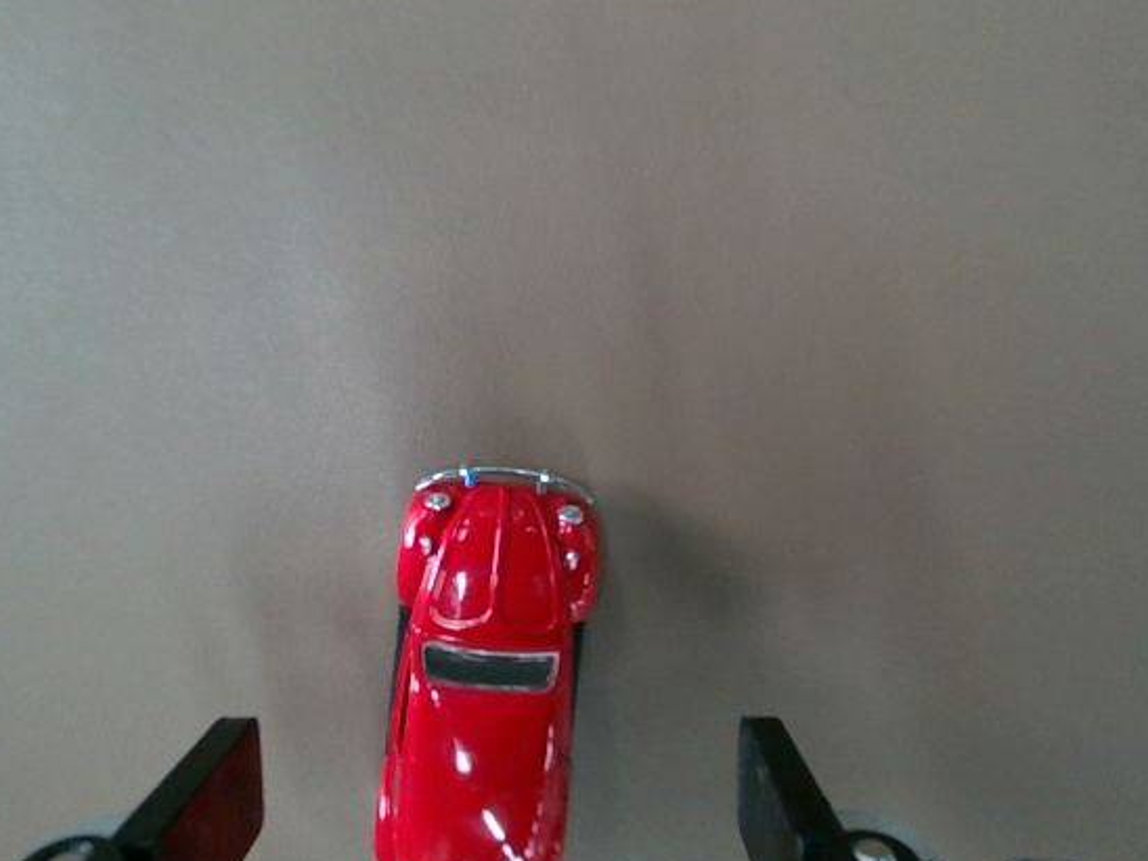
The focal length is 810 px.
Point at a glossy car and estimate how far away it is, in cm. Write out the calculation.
Position in the image: (497, 556)
Endpoints: (395, 684), (572, 701)
Apparent size = √((572 - 395)² + (701 - 684)²) = 178 px
True size ≈ 4.1 cm
Distance = focal length × true size / apparent size = 810 × 4.1 / 178 = 18.7 cm
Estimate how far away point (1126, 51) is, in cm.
21.4
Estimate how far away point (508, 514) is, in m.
0.190
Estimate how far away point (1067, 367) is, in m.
0.216
